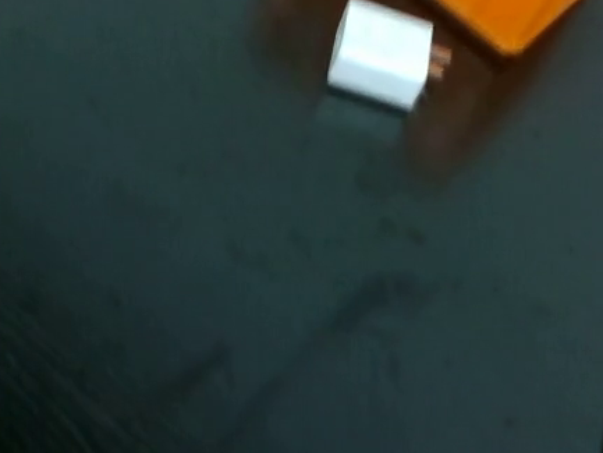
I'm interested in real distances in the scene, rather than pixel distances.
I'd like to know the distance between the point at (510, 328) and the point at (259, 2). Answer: Approx. 239 millimetres.
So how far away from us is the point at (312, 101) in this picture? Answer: Approx. 475 millimetres.
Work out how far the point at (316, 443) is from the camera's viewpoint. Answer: Approx. 372 millimetres.
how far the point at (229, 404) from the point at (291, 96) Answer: Approx. 183 millimetres.
